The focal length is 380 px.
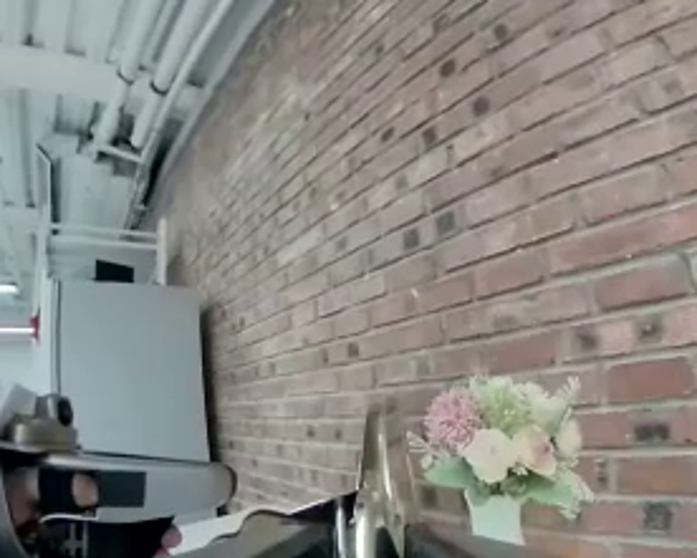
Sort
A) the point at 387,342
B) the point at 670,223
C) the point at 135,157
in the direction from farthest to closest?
1. the point at 135,157
2. the point at 387,342
3. the point at 670,223

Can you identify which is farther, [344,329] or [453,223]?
[344,329]

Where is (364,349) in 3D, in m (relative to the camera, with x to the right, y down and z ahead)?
(0.034, 0.149, 0.790)

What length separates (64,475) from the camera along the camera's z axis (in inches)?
5.79

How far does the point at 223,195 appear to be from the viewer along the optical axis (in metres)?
1.559

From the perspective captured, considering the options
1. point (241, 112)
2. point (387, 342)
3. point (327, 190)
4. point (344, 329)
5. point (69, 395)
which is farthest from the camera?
point (241, 112)

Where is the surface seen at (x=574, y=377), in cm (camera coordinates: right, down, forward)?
(30.8, 12.7, 45.7)

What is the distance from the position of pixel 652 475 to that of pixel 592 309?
0.231m

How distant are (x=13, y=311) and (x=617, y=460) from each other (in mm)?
5792

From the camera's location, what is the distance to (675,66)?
0.389 meters

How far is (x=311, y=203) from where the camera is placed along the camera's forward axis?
1.013 meters

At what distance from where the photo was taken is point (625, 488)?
0.373 meters

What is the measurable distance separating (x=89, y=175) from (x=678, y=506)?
323.9 cm

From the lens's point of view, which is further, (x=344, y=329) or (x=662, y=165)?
(x=344, y=329)

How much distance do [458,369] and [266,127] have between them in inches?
42.60

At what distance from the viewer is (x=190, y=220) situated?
1910 millimetres

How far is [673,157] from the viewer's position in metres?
0.391

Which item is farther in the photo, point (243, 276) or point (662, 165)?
point (243, 276)

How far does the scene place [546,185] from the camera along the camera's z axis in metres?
0.525

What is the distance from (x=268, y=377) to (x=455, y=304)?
2.248 feet

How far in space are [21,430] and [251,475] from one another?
1.195 metres

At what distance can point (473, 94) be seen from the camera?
0.646 meters

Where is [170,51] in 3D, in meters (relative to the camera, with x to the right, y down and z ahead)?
(-0.793, -1.035, 1.550)
